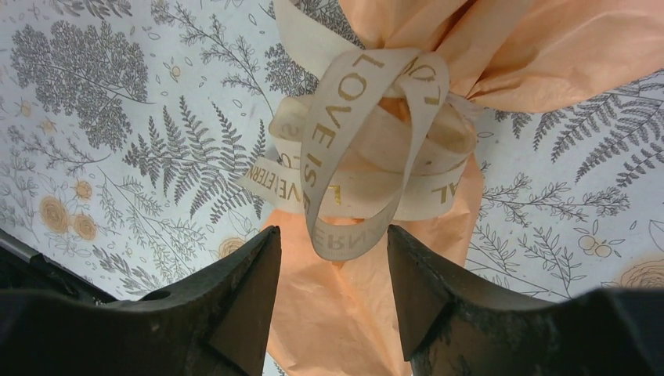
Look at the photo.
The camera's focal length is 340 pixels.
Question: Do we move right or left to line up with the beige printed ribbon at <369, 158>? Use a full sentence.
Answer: To line up with the beige printed ribbon at <369, 158>, the gripper must shift right.

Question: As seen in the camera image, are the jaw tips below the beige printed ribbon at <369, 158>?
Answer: Yes.

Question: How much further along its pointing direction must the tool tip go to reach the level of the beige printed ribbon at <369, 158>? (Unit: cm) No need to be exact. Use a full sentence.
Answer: Counting only the direction the gripper points, the beige printed ribbon at <369, 158> is ahead of the jaw tips by 3 centimetres.

